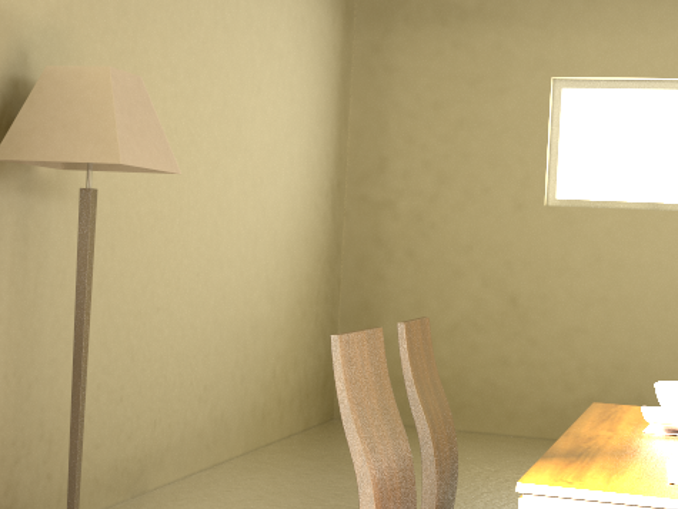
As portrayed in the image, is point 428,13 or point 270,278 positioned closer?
point 270,278

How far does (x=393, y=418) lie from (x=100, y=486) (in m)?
2.87

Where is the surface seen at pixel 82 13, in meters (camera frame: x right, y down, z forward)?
(-1.03, -0.97, 5.08)

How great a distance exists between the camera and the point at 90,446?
5.34 m

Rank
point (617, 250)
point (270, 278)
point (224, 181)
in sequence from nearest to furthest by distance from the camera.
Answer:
point (224, 181) < point (270, 278) < point (617, 250)

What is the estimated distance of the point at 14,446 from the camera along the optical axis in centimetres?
476

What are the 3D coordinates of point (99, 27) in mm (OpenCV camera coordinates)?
(-989, -936, 5223)

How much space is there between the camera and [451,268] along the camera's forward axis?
27.8 feet

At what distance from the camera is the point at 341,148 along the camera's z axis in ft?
28.1

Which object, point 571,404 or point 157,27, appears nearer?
point 157,27

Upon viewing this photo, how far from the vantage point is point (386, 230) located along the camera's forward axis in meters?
8.62

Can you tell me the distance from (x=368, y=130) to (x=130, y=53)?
11.0 feet

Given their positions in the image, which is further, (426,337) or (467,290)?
(467,290)

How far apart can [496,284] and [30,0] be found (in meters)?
4.44

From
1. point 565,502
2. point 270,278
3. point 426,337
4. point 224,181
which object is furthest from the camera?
point 270,278

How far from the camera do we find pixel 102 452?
5.44 m

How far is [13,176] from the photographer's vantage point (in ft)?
15.3

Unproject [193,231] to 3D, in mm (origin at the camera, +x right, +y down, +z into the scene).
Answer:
(-720, -113, 6255)

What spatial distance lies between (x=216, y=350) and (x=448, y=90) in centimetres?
283

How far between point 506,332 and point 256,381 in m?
1.97

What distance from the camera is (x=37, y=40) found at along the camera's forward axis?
188 inches

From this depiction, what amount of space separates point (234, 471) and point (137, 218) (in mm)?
1623

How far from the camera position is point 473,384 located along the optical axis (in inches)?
332
